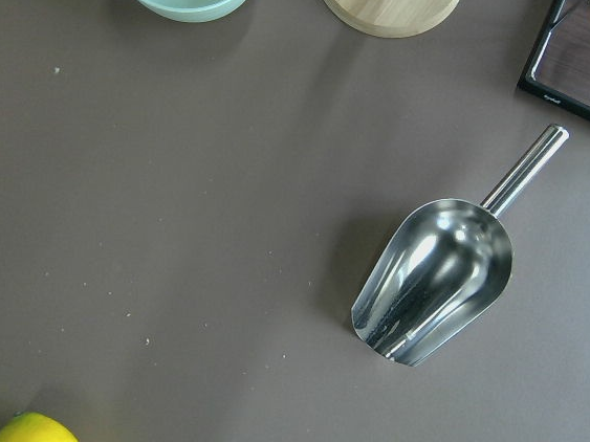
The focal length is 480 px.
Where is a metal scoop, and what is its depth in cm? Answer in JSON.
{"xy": [442, 269], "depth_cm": 40.6}
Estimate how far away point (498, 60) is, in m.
0.468
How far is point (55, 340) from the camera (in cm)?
39.7
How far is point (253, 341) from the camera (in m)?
0.407
